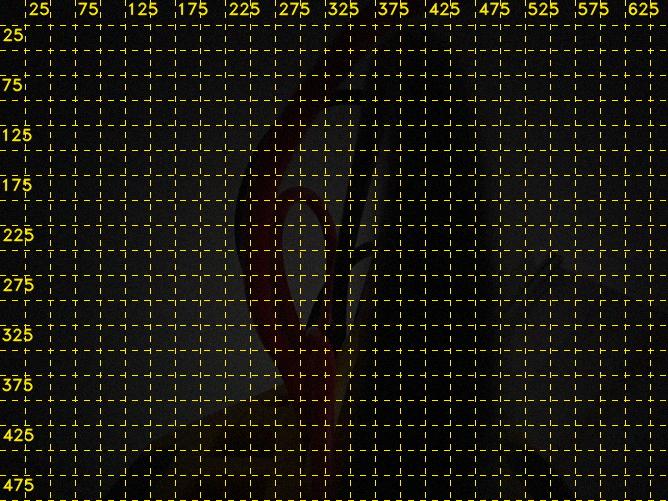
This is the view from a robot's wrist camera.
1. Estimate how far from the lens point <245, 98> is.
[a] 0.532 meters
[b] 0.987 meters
[a] 0.532 meters
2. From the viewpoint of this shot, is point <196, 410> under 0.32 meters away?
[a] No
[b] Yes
[a] No
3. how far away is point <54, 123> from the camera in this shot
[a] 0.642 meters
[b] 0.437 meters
[b] 0.437 meters
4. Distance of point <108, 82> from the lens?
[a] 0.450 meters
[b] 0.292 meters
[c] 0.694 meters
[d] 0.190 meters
[a] 0.450 meters
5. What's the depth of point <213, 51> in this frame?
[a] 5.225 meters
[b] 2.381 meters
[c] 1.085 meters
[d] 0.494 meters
[d] 0.494 meters
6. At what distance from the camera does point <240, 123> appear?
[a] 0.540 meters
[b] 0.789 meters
[a] 0.540 meters
